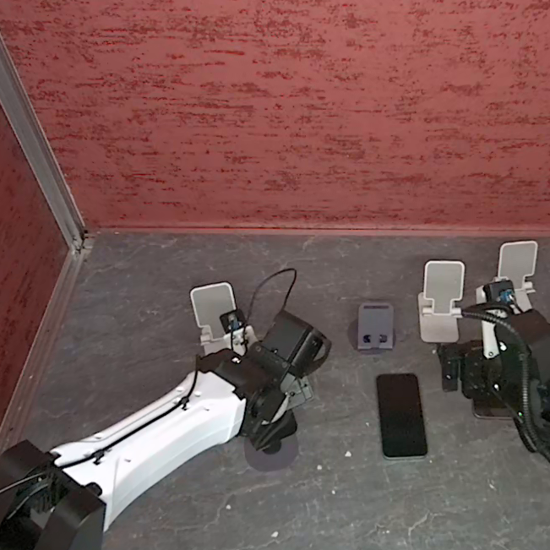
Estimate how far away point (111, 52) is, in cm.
96.8
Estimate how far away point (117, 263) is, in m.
1.19
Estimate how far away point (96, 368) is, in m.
1.04
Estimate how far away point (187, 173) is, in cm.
115.4
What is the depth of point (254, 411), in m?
0.62
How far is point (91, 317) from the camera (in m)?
1.11
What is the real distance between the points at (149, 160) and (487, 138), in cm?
61.5
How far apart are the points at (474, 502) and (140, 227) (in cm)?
83.3
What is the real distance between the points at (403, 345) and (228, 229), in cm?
44.9
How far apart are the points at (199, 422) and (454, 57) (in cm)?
70.7
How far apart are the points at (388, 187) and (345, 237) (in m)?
0.13
